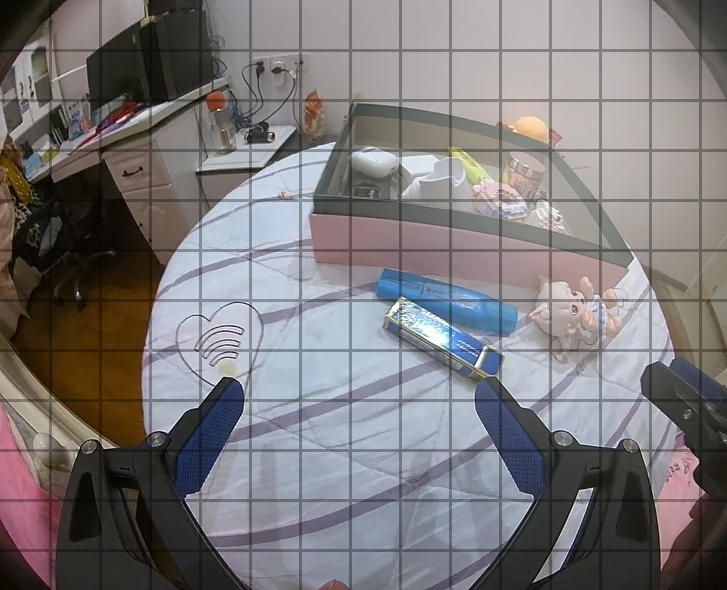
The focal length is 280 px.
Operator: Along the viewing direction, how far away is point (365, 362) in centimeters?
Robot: 16.2 centimetres.
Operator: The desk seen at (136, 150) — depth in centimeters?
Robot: 60.1 centimetres.
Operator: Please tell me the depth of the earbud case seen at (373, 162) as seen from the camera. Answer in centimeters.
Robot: 23.8 centimetres.
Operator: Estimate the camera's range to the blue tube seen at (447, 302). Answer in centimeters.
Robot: 17.9 centimetres.
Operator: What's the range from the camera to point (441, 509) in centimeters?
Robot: 11.1 centimetres.
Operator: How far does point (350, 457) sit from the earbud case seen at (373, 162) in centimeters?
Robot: 23.6 centimetres.
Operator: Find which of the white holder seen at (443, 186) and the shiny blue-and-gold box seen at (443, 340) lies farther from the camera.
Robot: The white holder.
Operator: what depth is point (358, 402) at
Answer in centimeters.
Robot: 14.8 centimetres.
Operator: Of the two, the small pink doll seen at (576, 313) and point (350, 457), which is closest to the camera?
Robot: Point (350, 457).
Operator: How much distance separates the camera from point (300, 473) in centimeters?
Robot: 12.2 centimetres.
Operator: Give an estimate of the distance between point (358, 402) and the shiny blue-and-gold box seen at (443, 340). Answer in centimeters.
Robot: 6.1 centimetres.
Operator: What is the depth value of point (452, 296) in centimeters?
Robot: 18.1 centimetres.
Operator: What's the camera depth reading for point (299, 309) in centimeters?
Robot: 18.2 centimetres.
